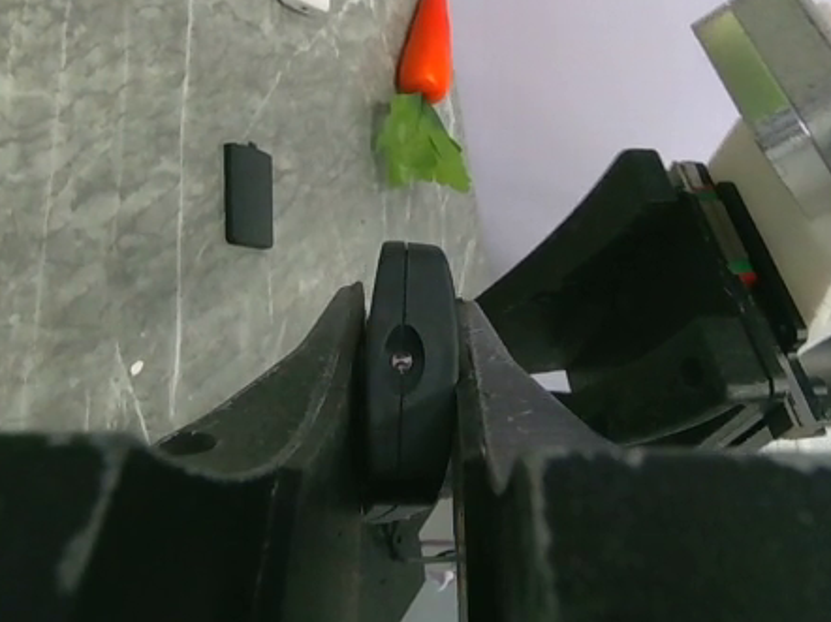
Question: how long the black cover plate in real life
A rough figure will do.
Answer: 6 centimetres

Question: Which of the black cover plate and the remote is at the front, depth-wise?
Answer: the remote

